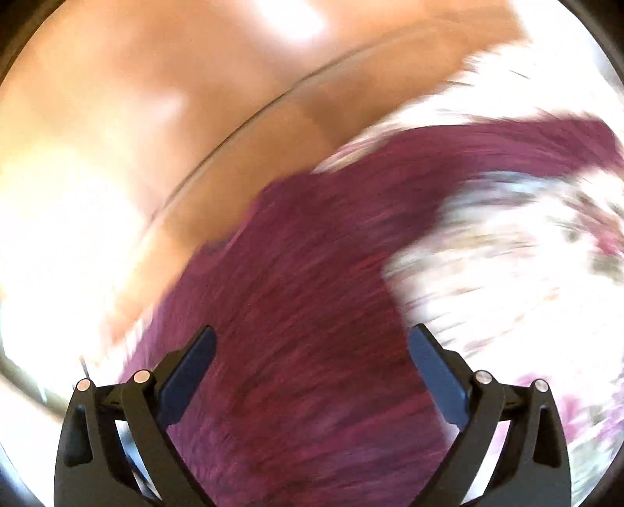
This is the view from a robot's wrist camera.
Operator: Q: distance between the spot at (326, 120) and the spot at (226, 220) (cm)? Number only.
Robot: 29.7
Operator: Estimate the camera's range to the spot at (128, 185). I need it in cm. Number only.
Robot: 39.0
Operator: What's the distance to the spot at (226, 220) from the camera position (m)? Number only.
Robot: 0.502
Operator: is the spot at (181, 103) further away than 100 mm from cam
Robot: yes
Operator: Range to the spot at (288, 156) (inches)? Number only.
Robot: 17.2
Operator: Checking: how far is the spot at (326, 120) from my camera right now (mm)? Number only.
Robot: 401
